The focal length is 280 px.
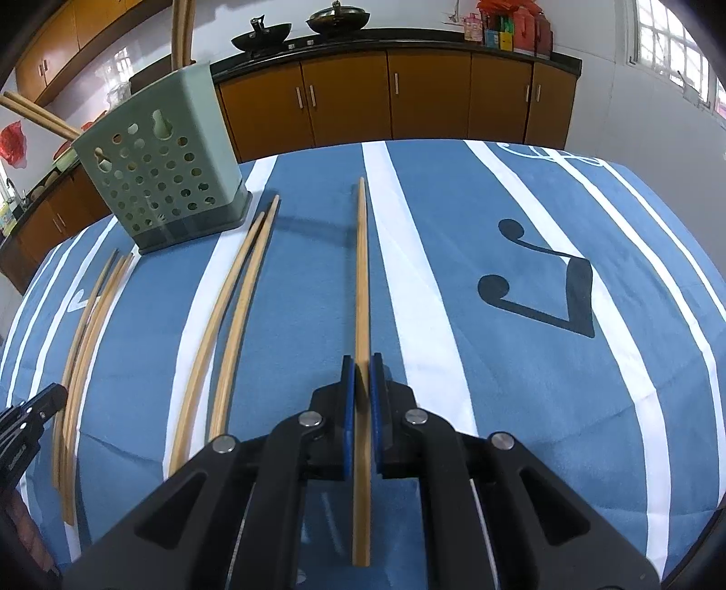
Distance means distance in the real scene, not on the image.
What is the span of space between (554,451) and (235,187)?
289mm

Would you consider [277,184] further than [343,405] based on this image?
Yes

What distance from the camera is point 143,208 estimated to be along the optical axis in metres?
0.183

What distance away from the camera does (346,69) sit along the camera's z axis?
0.928 meters

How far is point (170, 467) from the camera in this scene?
0.098m

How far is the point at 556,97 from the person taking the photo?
100.0 centimetres

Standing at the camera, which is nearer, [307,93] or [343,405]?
[343,405]

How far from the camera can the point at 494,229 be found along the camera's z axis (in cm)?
19.2

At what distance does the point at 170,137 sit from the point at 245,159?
1.277m

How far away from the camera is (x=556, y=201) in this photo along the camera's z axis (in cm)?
21.7

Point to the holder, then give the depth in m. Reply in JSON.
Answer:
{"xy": [159, 181], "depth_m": 0.168}

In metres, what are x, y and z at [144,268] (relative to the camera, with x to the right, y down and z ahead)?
(-0.205, -0.026, 0.205)

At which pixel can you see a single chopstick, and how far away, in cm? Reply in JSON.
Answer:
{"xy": [361, 272], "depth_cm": 17.0}

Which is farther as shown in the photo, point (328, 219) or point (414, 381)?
point (328, 219)

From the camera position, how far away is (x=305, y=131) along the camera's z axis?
1148mm

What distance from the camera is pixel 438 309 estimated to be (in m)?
0.151

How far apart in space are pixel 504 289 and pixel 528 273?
2.7 centimetres

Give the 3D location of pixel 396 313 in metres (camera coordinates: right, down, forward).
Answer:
(0.019, 0.009, 0.152)

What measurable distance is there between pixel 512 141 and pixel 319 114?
1087 millimetres
